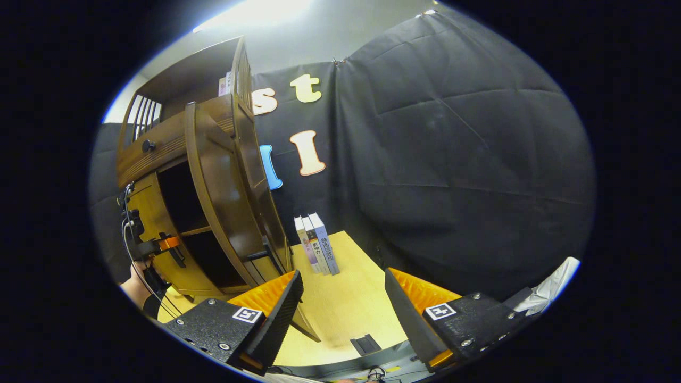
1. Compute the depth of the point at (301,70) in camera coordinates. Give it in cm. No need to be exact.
94 cm
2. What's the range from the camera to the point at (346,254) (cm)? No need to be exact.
68 cm
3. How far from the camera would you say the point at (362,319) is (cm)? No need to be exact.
35 cm
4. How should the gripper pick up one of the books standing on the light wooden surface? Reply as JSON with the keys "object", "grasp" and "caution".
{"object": "book", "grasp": "close the jaws gently on the front and back covers", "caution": "avoid knocking over the books beside it"}
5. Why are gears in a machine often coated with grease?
Grease reduces friction and wear between the gear teeth.
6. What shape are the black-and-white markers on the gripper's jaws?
Roughly square.
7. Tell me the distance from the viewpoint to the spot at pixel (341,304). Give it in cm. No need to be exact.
42 cm
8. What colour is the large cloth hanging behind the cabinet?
The large hanging cloth is black.
